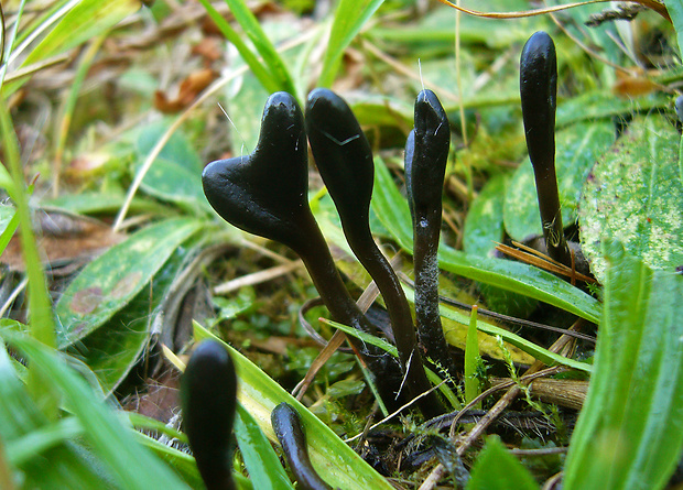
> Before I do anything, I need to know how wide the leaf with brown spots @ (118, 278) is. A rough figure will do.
1cm wide.
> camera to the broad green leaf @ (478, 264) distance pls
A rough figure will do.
The broad green leaf @ (478, 264) sits about 12cm away.
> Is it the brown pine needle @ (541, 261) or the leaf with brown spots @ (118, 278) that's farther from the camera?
The leaf with brown spots is further.
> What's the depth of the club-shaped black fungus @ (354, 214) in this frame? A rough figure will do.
10cm, roughly.
